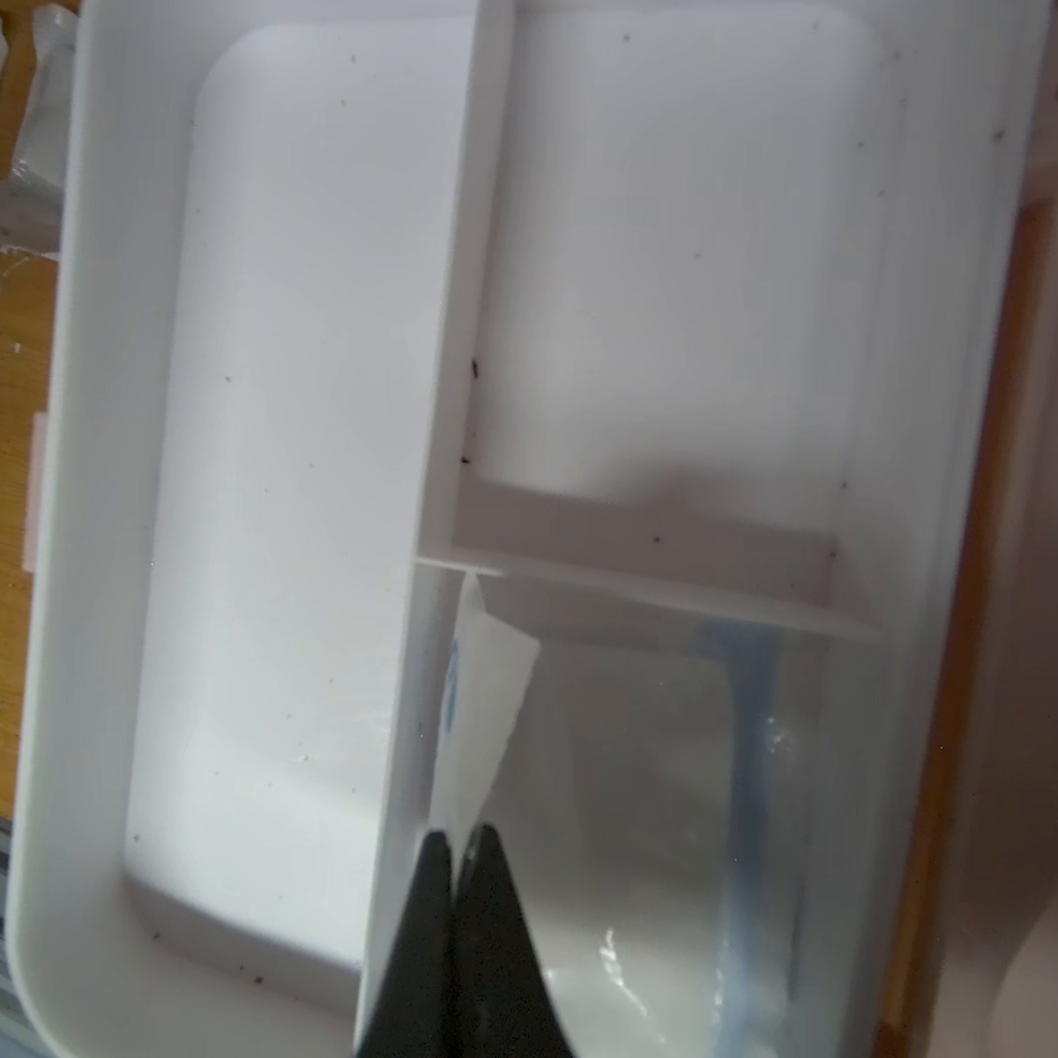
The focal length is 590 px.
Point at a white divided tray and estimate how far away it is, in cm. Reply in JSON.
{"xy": [535, 288], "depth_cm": 11.5}
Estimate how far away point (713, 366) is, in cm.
10.9
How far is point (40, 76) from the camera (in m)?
0.267
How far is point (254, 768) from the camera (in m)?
0.135
